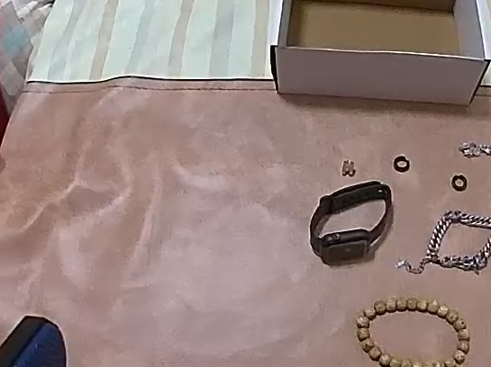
Query: Please report the distance between the lens and the cardboard box @ (367, 24). Use a full sentence.
Result: From the lens, the cardboard box @ (367, 24) is about 537mm away.
Query: I'm curious how wide the black smartwatch @ (336, 247) is. Use a full sentence.
Result: The black smartwatch @ (336, 247) is approximately 68mm in width.
Query: How far is the pink suede-like cloth @ (151, 211) away from the striped cloth @ (156, 4)? Use a full sentence.
Result: Measured in 3D, the distance from the pink suede-like cloth @ (151, 211) to the striped cloth @ (156, 4) is 235mm.
